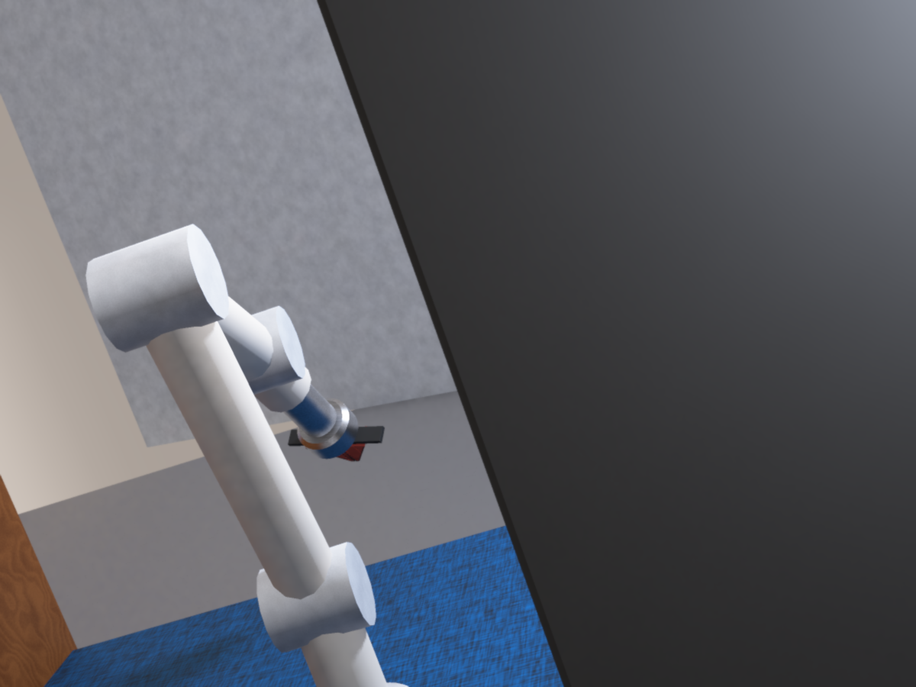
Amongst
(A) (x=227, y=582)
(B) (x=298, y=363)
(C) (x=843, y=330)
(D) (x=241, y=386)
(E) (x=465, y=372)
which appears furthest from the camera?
(A) (x=227, y=582)

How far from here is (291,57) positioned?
5258 mm

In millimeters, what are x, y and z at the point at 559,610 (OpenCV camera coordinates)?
(49, 129, 652)

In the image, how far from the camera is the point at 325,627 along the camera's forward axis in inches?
45.70

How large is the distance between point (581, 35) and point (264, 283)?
5.24m

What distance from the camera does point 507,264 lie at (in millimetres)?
605

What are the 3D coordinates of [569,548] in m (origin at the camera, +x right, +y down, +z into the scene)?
(0.053, 0.097, 0.640)

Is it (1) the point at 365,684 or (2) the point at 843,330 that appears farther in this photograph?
(1) the point at 365,684

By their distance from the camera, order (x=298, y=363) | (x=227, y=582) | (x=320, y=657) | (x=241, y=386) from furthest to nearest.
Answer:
(x=227, y=582)
(x=298, y=363)
(x=320, y=657)
(x=241, y=386)

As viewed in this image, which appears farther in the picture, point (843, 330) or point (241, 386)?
point (241, 386)

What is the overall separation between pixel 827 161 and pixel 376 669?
776 mm

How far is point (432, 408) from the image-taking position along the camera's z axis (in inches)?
209.18

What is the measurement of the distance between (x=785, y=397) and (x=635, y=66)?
156 millimetres

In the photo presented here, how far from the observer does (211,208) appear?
5725mm

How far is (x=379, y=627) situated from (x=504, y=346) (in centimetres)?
91.7

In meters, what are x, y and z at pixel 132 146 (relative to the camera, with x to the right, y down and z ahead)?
(-1.399, -0.848, 5.815)

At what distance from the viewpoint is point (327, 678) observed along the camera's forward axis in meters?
1.18

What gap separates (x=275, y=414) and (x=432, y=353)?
3.009 ft

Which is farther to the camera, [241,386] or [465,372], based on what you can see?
[241,386]

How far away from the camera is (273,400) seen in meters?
1.38

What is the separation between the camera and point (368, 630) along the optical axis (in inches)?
58.26

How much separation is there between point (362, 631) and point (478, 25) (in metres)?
0.73

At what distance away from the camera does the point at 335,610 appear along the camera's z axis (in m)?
1.15
